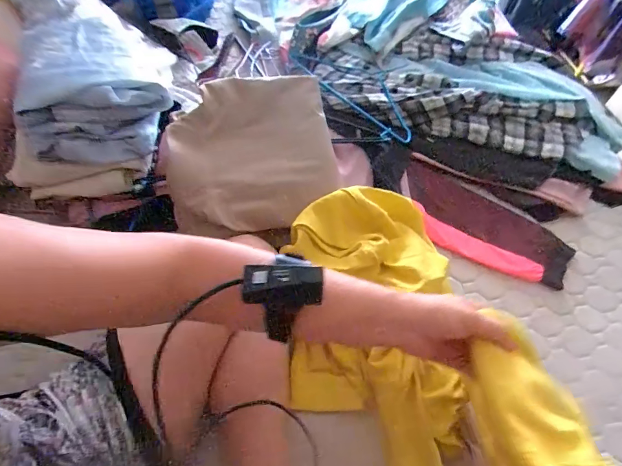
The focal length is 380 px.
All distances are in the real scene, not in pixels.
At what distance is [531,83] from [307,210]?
69.6 centimetres

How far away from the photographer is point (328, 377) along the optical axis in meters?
0.526

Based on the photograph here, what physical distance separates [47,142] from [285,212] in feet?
1.181

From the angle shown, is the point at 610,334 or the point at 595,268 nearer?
the point at 610,334

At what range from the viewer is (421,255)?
58.8cm

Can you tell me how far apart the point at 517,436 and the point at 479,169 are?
0.604 meters

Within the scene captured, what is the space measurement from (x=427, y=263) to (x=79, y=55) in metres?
0.621

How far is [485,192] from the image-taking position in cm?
76.8

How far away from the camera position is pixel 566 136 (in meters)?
0.816

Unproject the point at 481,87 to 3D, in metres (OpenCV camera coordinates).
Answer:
(0.362, -0.308, 0.803)

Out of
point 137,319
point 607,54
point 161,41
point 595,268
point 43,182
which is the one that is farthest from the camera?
point 607,54

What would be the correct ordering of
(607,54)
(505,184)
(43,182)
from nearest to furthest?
(43,182) < (505,184) < (607,54)

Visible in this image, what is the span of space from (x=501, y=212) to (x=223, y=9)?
0.970m

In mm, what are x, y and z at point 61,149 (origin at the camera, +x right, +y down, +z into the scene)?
(-371, -123, 559)

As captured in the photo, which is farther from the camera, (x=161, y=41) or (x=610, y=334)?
(x=161, y=41)

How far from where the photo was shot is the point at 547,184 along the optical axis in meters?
0.766

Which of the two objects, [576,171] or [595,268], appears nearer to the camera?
[595,268]

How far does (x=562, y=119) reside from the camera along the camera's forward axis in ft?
2.716

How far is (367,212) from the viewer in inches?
23.64

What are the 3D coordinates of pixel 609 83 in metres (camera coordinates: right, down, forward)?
(1.421, -0.714, 1.809)

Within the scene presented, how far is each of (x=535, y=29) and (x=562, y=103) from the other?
1.750 metres

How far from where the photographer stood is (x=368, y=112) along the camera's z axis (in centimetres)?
82.4

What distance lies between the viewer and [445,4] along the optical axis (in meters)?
1.150
